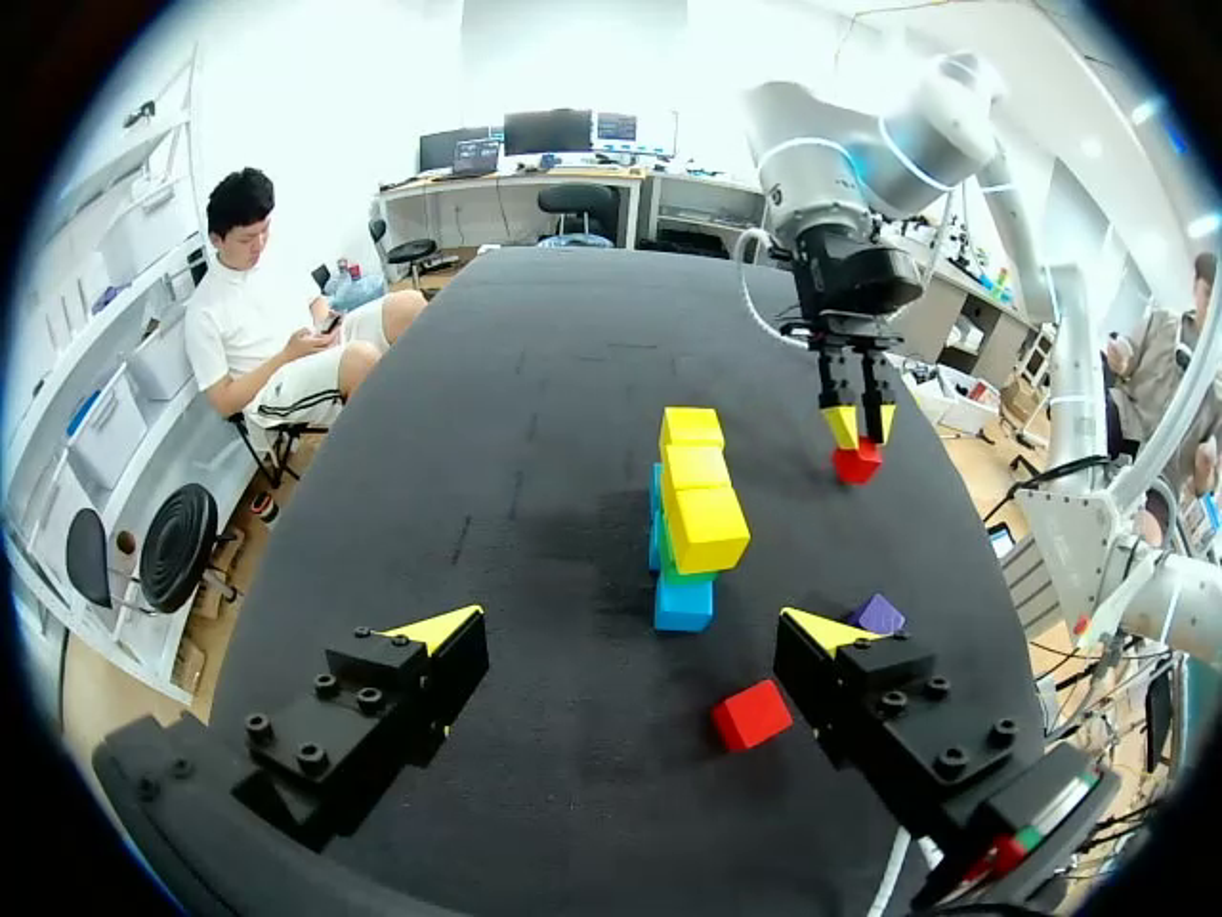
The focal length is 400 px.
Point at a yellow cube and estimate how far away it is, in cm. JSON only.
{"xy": [707, 524], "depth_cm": 18.2}
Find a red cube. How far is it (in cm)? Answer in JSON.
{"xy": [749, 717], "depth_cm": 17.2}
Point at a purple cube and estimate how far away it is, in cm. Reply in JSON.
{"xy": [875, 616], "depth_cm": 21.1}
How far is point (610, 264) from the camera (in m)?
0.627
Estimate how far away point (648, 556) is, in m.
0.268
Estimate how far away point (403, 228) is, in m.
2.318
